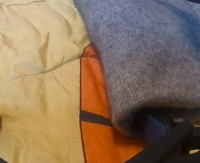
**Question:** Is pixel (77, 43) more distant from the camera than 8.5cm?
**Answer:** yes

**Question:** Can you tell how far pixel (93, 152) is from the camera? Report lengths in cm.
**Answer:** approx. 13cm

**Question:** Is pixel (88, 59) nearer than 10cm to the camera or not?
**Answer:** no

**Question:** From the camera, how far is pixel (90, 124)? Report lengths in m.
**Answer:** approx. 0.15m

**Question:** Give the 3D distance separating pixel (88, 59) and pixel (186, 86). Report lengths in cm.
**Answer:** approx. 9cm

